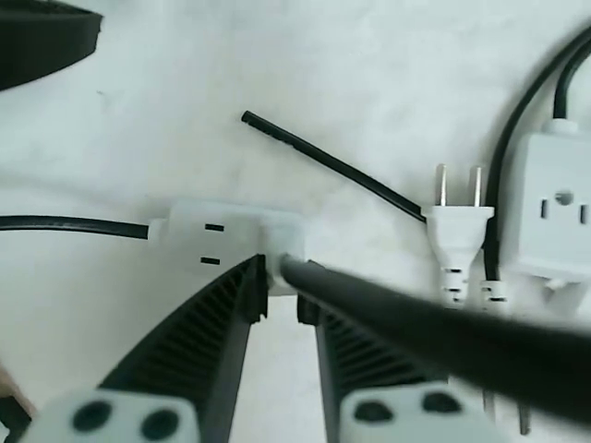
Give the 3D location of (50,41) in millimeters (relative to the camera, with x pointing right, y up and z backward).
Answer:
(-55, 40, -96)

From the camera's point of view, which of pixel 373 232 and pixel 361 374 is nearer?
pixel 361 374

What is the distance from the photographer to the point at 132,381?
0.083 metres

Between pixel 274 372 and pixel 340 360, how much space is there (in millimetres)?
84

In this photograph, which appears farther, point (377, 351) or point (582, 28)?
point (582, 28)

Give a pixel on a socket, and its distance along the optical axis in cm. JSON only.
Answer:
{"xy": [208, 242], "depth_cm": 15.7}

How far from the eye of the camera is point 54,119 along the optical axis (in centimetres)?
17.1

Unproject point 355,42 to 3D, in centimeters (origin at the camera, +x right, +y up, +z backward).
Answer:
(2.7, 7.0, -17.1)

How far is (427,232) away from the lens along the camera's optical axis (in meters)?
0.166

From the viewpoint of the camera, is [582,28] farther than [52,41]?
Yes

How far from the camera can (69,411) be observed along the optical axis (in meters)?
0.072

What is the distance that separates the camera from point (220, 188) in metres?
0.169

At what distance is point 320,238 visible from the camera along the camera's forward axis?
0.168m

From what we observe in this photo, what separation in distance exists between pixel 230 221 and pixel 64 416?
3.66 inches

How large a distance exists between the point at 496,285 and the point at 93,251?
0.515ft

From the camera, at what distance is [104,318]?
0.169m

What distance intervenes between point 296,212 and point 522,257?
8.1 cm

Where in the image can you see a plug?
[283, 236]

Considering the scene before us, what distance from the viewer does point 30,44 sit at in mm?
92
